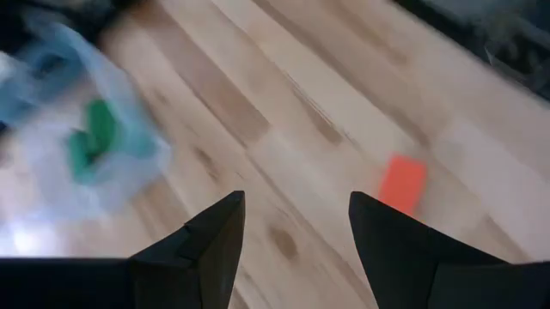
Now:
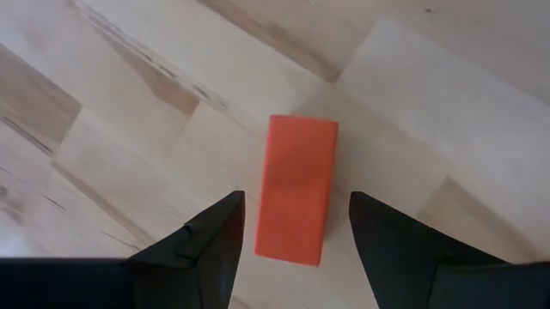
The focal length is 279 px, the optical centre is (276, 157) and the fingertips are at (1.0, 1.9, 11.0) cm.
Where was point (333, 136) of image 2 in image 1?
[424, 178]
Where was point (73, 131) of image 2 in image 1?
[264, 138]
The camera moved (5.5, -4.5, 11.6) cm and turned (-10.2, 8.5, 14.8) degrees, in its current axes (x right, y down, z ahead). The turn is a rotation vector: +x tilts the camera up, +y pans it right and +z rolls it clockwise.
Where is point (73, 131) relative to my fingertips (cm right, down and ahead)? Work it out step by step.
Match in image 1: (264, 138)
Lens distortion: small
Corrected for the turn = (264, 138) rotated by (10.2, -8.5, -14.8) degrees = (210, 96)
Disparity in x = 210 - 73 = 137 px
Pixels from centre = 210 - 276 = -66 px
Depth = (focal length * move right - pixels from centre * move ahead) / disparity = (279 * 5.5 - (-66) * 11.6) / 137 = (1534.5 - (-765.6)) / 137 = 2300.1 / 137 = 16.8 cm
Right of the camera ≈ -12.4 cm
Down from the camera ≈ -1.5 cm
From the fingertips = (right, down, depth) - fingertips = (-12.4, -1.5, 16.8) - (1.0, 1.9, 11.0) = (-13.4, -3.4, 5.8) cm
If I closed now, would that point be between the fingertips? no
